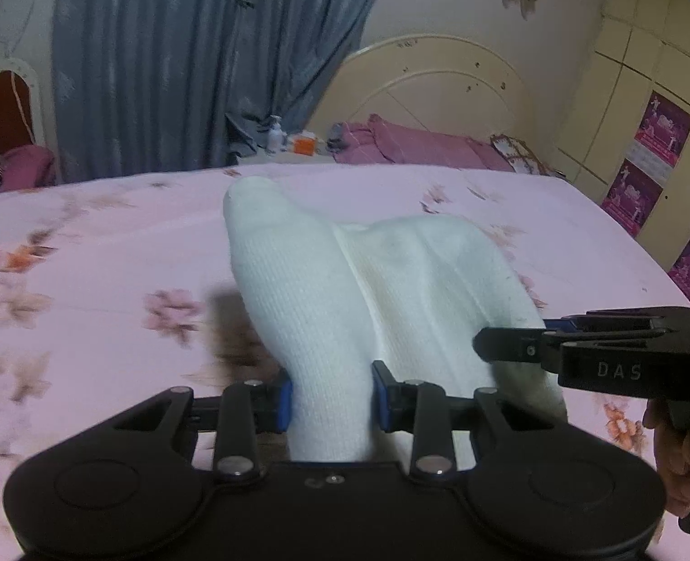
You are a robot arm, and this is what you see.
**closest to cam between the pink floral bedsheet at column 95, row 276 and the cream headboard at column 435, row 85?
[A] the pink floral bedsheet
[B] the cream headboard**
[A]

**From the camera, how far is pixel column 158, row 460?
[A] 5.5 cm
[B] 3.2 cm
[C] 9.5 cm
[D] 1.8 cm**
[A]

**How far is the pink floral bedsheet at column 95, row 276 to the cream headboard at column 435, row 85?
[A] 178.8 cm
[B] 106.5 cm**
[A]

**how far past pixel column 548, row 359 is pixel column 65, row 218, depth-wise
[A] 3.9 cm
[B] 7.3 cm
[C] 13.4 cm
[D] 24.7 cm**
[C]

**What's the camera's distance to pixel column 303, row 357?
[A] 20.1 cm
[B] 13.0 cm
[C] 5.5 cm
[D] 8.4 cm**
[B]

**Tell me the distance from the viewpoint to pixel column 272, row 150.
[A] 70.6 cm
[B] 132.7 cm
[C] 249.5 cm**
[B]

